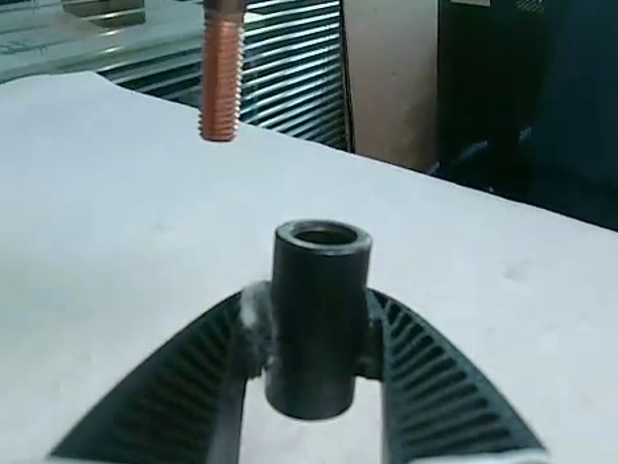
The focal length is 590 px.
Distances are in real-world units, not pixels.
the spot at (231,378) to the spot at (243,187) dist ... 358 millimeters.
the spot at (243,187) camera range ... 457 millimeters.
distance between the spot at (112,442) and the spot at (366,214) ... 353 millimeters.
